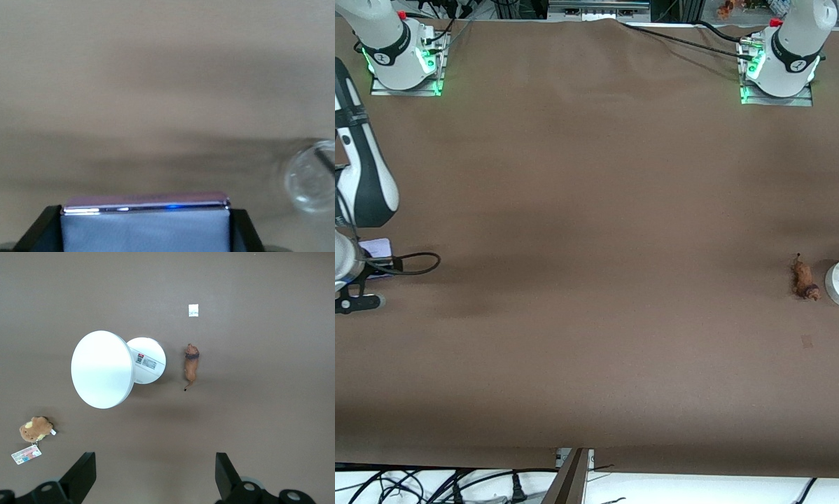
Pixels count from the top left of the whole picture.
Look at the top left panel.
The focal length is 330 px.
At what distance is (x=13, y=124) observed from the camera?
0.23m

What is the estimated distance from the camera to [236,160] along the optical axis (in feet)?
0.82

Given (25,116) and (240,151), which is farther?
(240,151)

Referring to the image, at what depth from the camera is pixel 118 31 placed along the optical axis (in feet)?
0.69

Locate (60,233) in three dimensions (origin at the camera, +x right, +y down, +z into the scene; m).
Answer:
(-0.048, 0.048, 0.151)

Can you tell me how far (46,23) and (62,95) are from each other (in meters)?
0.05

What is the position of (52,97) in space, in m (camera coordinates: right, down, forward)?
(-0.078, -0.020, 0.221)

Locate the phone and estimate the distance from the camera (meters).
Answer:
(146, 247), 0.143 meters

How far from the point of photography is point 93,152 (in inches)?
9.37

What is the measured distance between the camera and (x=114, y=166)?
0.24m

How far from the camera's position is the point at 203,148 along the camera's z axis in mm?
244

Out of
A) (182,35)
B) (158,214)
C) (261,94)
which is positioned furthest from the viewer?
(261,94)

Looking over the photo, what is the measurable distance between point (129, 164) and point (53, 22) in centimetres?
11.2

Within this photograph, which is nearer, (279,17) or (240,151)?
(279,17)

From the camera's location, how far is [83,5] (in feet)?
0.66

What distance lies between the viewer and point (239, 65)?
0.22m

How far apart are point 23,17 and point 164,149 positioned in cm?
13.0

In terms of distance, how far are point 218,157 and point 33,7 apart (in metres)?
0.16
